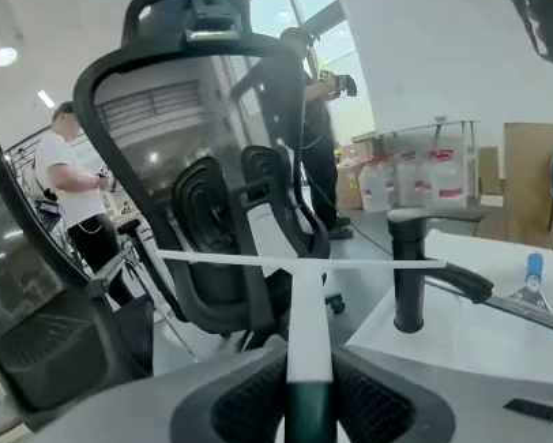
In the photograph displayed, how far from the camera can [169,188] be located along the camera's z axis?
423 mm

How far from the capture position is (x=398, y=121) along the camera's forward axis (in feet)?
6.852

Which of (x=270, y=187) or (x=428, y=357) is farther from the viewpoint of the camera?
(x=270, y=187)

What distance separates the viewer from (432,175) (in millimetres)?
1366

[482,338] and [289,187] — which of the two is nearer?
[482,338]

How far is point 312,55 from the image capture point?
9.165ft

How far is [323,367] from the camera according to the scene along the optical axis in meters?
0.081

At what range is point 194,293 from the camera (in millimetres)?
474

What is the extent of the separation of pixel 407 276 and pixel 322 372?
0.206m

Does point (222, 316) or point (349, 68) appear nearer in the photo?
point (222, 316)

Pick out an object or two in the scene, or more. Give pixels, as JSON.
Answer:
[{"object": "squeegee", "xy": [308, 301]}]

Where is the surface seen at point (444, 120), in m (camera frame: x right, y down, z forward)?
(1.350, -0.886, 1.305)

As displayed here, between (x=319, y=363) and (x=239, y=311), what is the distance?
454 millimetres

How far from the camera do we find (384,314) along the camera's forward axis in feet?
0.951

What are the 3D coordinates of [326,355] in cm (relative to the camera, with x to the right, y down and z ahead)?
(2.3, 6.5, 8.6)

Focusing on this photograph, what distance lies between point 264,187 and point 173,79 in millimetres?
289

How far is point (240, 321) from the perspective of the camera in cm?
48.5

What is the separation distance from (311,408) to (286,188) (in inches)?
22.34
